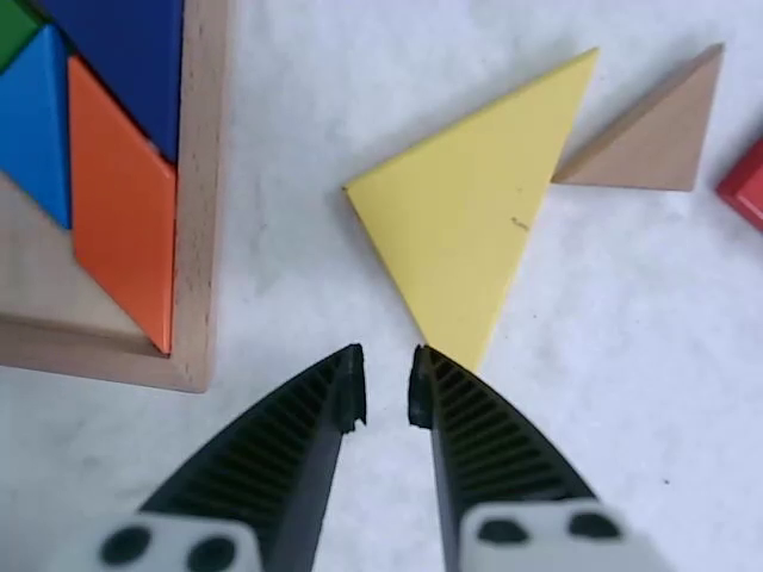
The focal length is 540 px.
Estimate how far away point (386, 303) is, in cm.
14.7
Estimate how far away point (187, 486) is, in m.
0.084
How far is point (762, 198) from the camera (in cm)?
13.0
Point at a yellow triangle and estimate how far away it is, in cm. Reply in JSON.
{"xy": [471, 232], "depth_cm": 13.5}
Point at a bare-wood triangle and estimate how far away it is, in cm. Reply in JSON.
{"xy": [656, 132], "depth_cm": 12.6}
